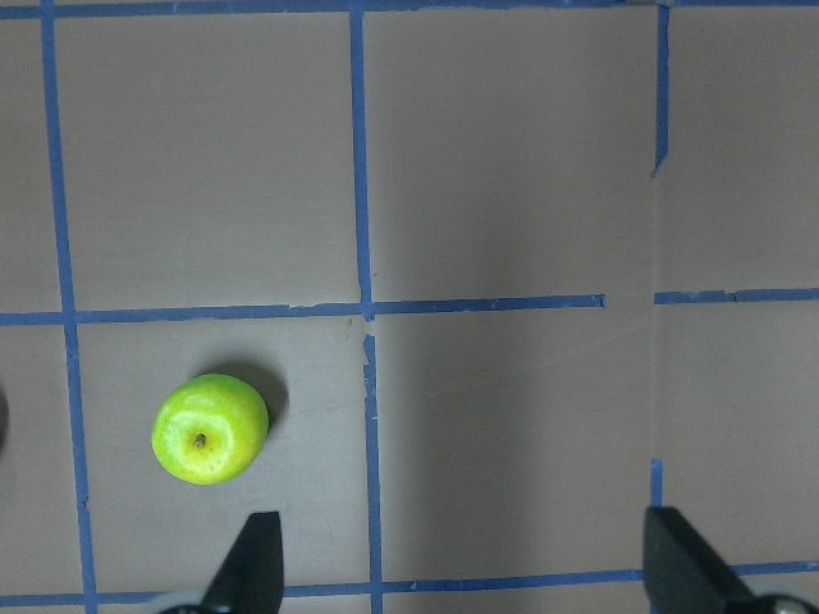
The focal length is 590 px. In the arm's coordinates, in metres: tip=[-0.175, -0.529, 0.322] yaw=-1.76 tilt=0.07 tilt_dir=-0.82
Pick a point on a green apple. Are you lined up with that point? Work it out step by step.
Green apple: at (211, 422)
Where the gripper would land: (416, 355)
Error right in the image ≈ -0.149 m
Error up in the image ≈ -0.036 m
Image right, in the arm's axes = (cos(yaw), sin(yaw)) = (cos(-1.76), sin(-1.76)) = (-0.188, -0.982)
Image up, in the arm's axes = (-sin(yaw), cos(yaw)) = (0.982, -0.188)
Move = error right · image right + error up · image up = -0.149 · (-0.188, -0.982) + (-0.036) · (0.982, -0.188) = (-0.007, 0.153) m
Target = tip + move = (-0.175, -0.529) + (-0.007, 0.153) = (-0.182, -0.376) m
Distance to move = √((-0.007)² + 0.153²) = 0.153 m
Lined up (within 0.02 m)? 0.153 ≥ 0.02, so no
